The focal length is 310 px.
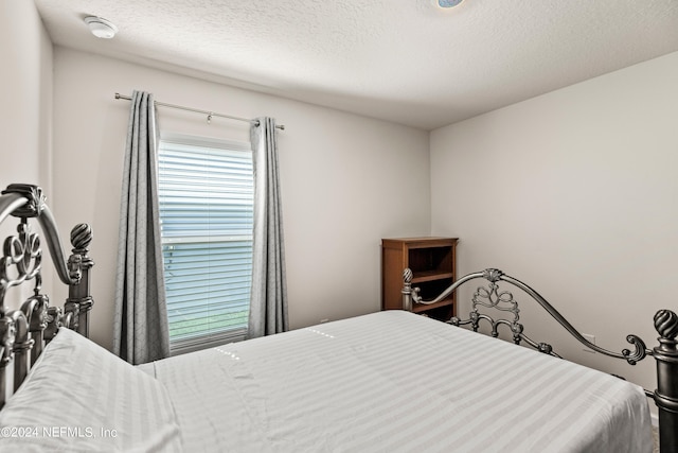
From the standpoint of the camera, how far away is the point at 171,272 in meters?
2.31

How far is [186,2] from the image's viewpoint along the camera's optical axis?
5.19ft

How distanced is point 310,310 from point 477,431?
2.01m

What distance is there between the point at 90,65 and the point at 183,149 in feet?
2.42

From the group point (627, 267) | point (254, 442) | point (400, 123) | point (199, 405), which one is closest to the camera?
point (254, 442)

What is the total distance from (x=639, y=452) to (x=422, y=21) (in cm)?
222

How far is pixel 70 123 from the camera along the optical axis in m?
1.99

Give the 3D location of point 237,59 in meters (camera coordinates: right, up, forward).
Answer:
(-0.71, 1.17, 2.15)

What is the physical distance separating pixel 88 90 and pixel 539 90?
11.5 ft

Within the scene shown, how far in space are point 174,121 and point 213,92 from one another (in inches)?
15.9

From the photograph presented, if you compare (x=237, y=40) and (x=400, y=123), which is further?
(x=400, y=123)

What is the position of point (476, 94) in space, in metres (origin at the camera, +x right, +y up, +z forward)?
(1.23, 1.18, 2.75)

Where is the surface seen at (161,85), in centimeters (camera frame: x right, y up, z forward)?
(-132, 105, 228)

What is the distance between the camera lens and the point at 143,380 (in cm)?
112

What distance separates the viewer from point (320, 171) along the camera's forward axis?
9.89ft

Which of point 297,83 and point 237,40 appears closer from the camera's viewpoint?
point 237,40

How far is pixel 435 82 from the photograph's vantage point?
2.49 metres

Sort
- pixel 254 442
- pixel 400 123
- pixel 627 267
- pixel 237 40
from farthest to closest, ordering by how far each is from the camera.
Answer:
1. pixel 400 123
2. pixel 627 267
3. pixel 237 40
4. pixel 254 442

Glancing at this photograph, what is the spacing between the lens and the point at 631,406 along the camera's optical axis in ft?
3.94

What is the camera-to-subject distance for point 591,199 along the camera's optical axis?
247cm

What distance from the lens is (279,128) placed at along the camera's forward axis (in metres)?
2.75

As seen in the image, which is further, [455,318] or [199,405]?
[455,318]

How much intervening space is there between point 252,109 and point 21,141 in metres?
1.57
